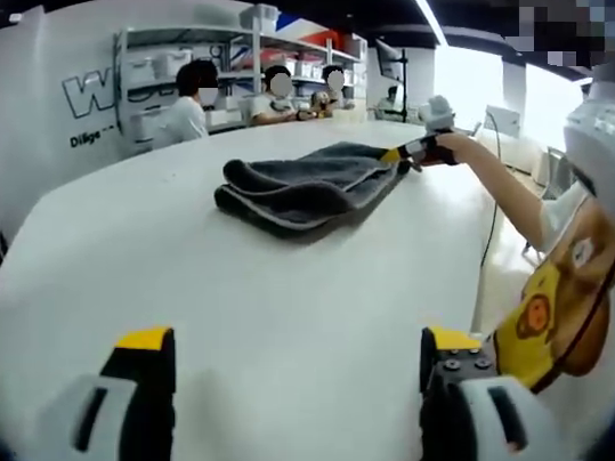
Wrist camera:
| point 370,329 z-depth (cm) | 16.2 |
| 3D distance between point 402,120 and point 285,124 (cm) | 133.4 |
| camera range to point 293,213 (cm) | 26.2 |
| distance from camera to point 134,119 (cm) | 156.7 |
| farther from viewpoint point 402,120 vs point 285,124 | point 402,120 |
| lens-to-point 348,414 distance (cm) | 10.7 |
